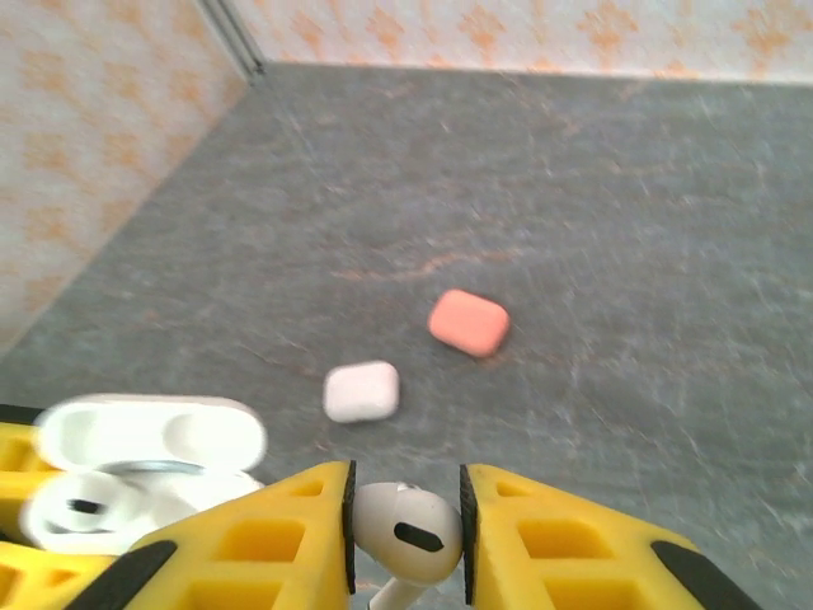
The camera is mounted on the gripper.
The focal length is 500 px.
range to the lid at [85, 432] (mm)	139
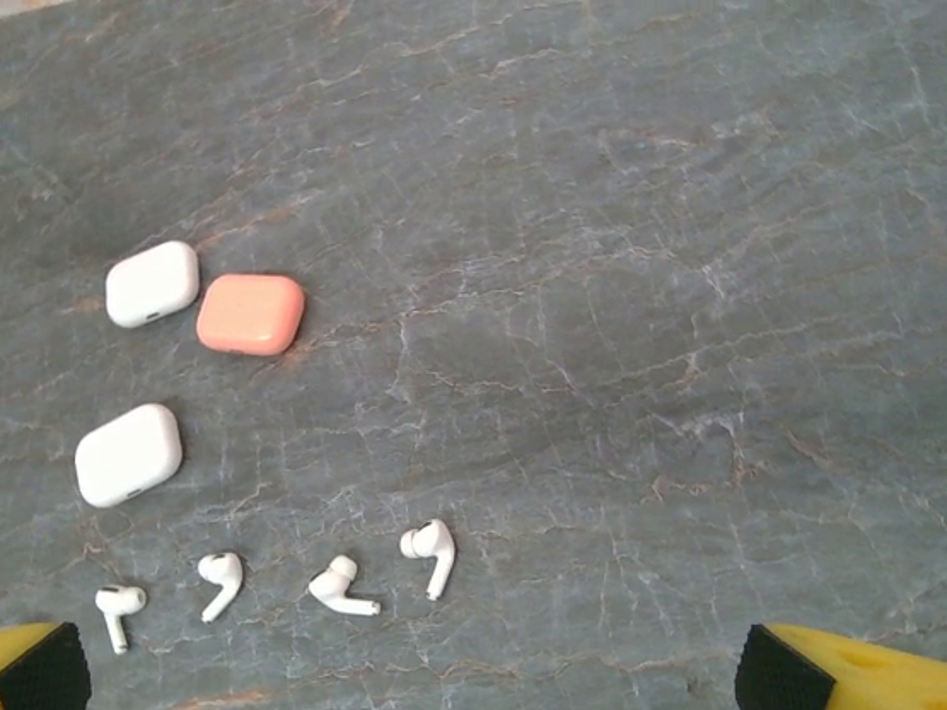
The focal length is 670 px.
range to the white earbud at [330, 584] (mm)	289
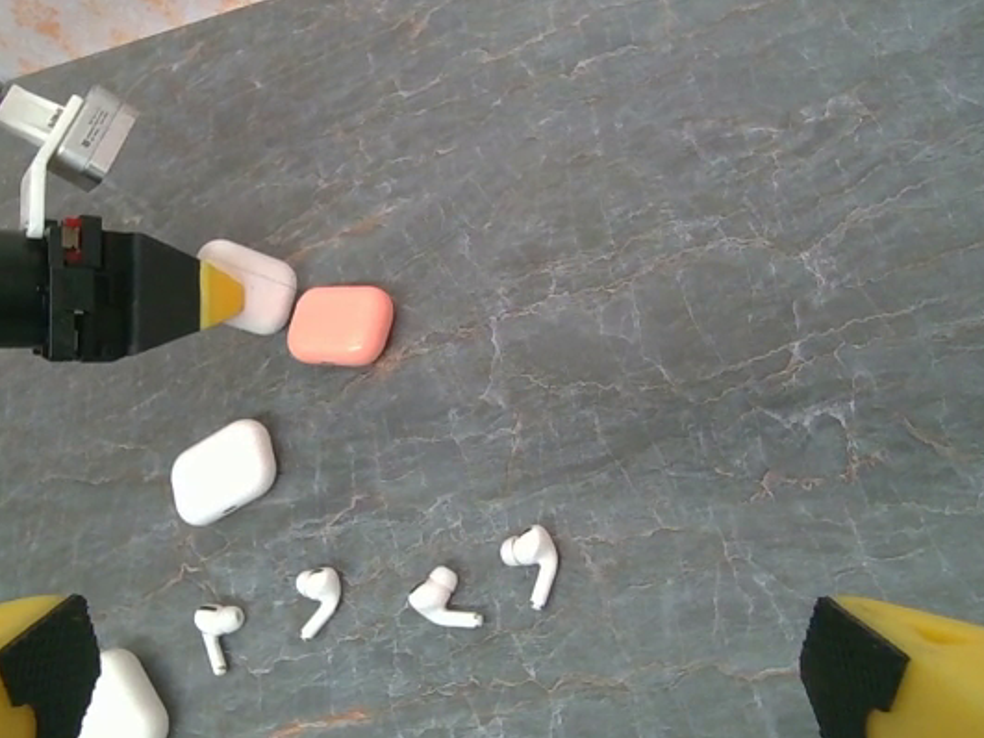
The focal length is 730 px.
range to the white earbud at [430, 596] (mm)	306
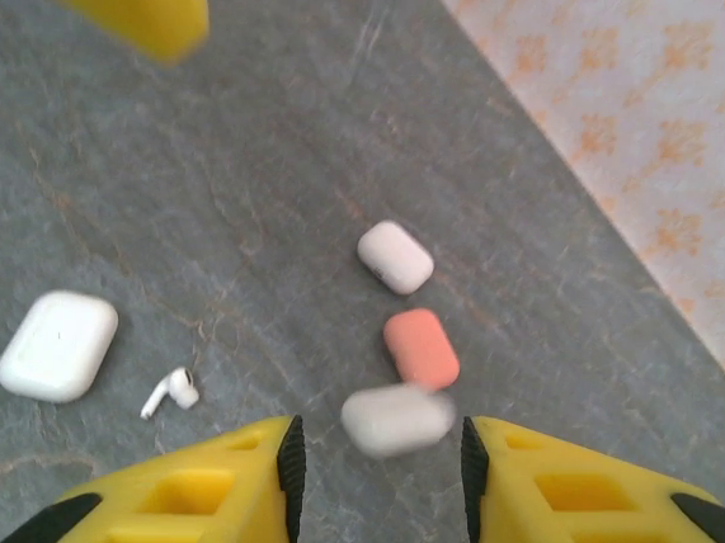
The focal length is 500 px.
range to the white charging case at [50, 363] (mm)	256
